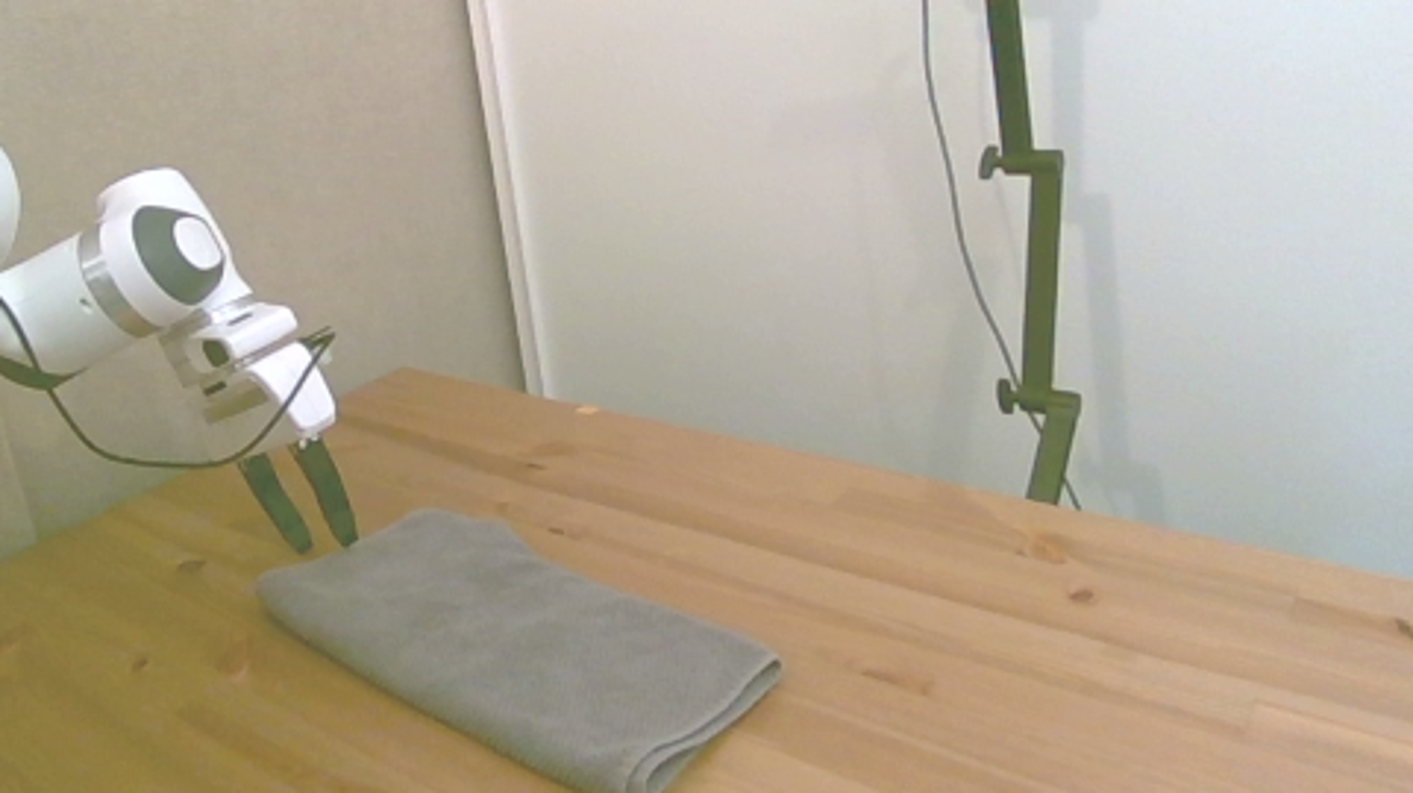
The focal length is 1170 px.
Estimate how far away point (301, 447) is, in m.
0.945
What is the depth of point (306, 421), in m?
0.915
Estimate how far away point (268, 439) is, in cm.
96.1
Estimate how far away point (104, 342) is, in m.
0.877
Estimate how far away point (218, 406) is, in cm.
101.1
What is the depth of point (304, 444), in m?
0.946
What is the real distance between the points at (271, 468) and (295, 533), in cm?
6.1
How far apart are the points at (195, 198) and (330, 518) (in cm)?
28.9
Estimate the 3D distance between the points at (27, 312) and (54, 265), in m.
0.039
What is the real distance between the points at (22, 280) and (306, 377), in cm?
22.2
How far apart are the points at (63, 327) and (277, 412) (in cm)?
17.3
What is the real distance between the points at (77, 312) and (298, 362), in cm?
16.7
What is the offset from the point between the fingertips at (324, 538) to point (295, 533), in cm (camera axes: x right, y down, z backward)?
-3.2, 0.2, -2.7
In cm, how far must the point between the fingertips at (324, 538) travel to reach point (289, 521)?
4.6
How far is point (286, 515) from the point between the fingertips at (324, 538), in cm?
4.9
